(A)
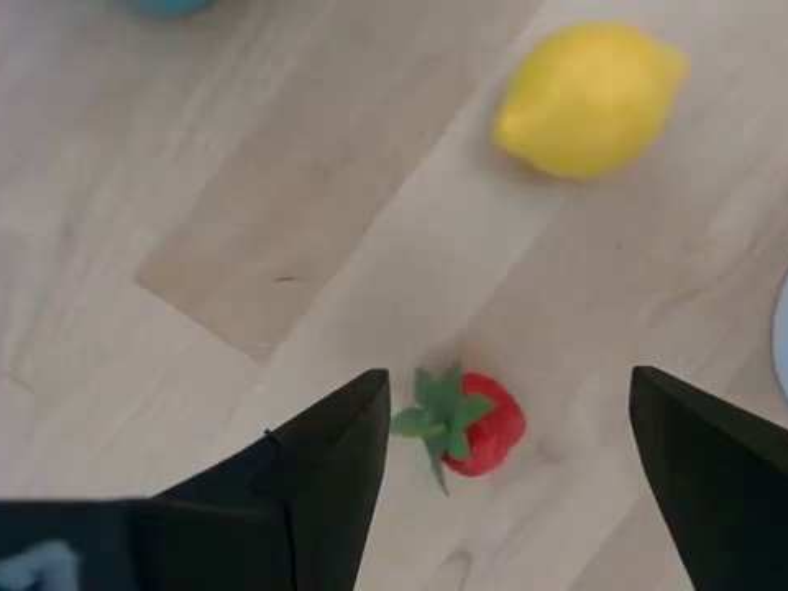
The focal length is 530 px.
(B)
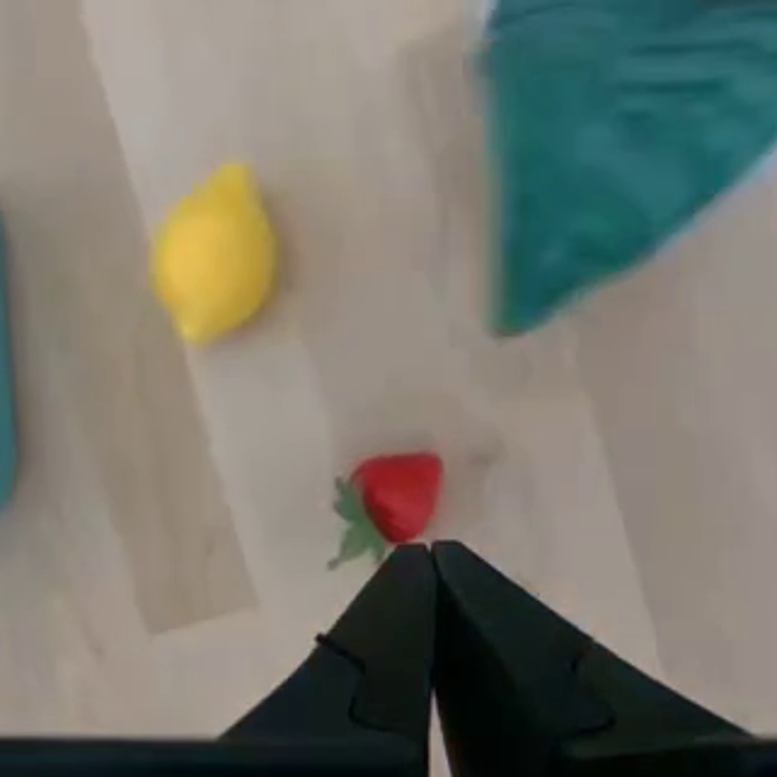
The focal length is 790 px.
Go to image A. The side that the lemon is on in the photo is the right.
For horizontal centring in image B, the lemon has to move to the right.
